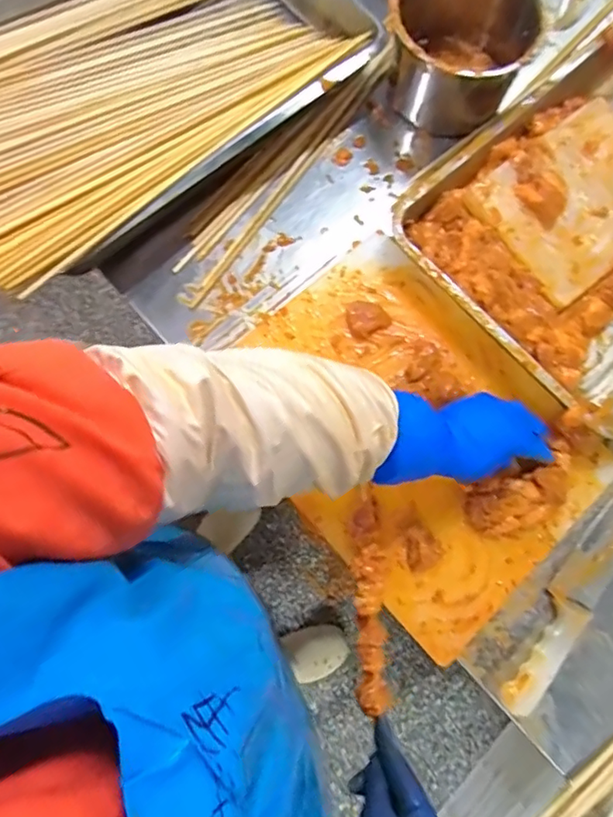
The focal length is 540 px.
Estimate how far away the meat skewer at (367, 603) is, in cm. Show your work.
Endpoints: (366, 487), (373, 719)
True size ≈ 21.7 cm
Apparent size = √((373 − 366)² + (719 − 487)²) = 232 px
Distance from the camera = focal length × true size / apparent size = 540 × 21.7 / 232 = 50.5 cm
